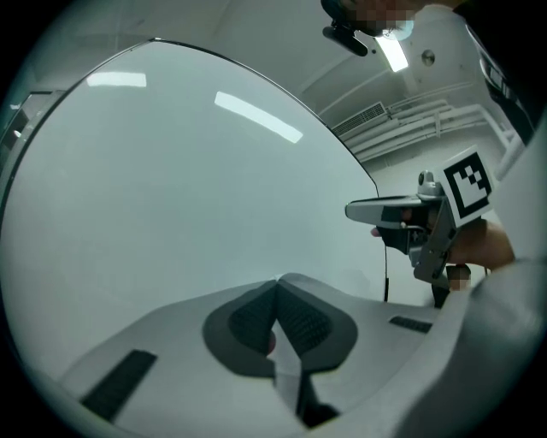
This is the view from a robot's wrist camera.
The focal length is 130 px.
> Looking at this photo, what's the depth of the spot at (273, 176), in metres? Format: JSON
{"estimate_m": 0.192}
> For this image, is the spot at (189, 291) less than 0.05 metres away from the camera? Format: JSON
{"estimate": false}
